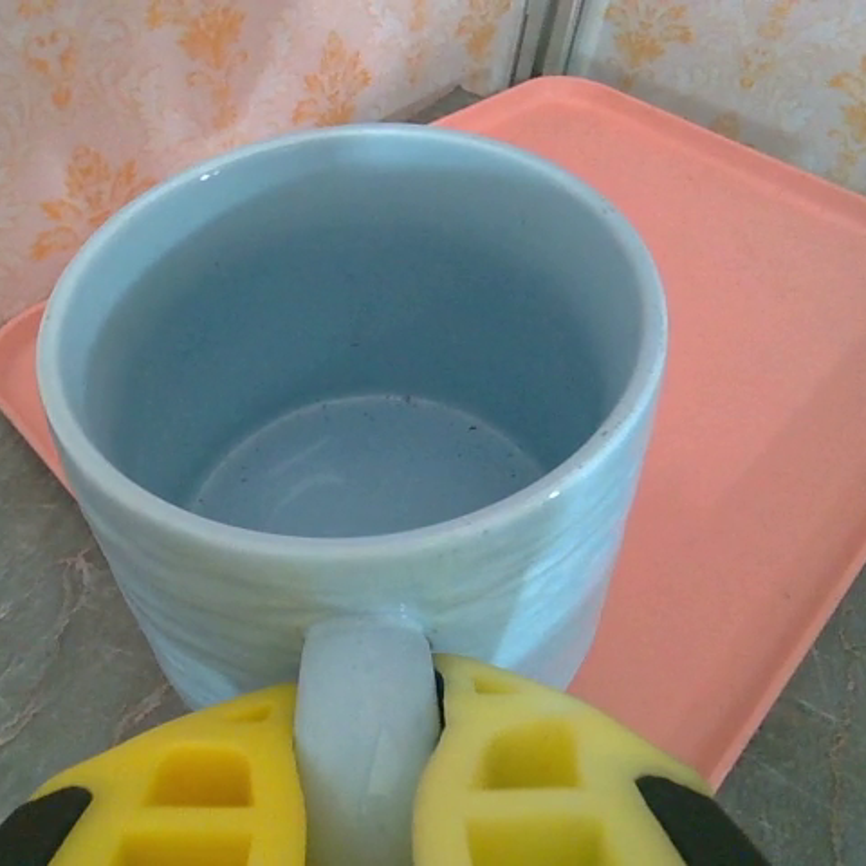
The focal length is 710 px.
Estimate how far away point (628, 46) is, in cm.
45.9
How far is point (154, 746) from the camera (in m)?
0.07
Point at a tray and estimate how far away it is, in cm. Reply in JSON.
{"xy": [798, 361], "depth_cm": 28.7}
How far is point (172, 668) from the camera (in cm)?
11.5
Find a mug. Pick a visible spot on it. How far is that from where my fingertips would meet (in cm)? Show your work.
Where the fingertips would meet: at (364, 697), depth ≈ 9.4 cm
Mug: at (365, 397), depth ≈ 16.1 cm
Forward = object depth - fingertip depth = 16.1 - 9.4 = 6.7 cm
Right of the fingertips ≈ 0.1 cm
Down from the fingertips ≈ -4.3 cm
Distance = √(forward² + right² + down²) = √(6.7² + 0.1² + (-4.3)²) = 8.0 cm
